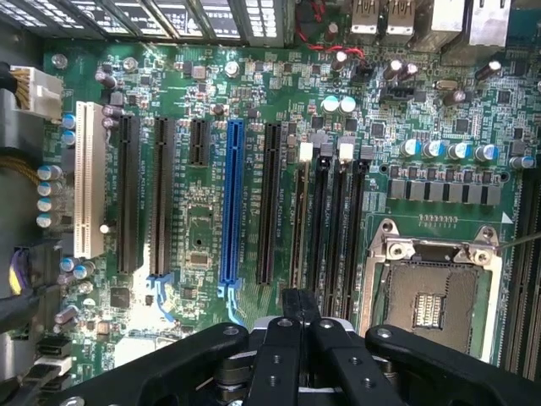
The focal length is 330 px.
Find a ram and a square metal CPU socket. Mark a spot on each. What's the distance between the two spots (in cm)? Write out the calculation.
Ram: at (298, 222), depth ≈ 18.8 cm
Square metal CPU socket: at (434, 296), depth ≈ 18.9 cm
Gap in the image plane ≈ 8.9 cm
Depth gap = 18.9 − 18.8 = 0.1 cm
Straight-line distance = √(gap in the image plane² + depth gap²) = √(8.9² + 0.1²) = 8.9 cm
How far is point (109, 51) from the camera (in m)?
0.187
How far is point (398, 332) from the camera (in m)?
0.103
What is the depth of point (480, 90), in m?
0.180
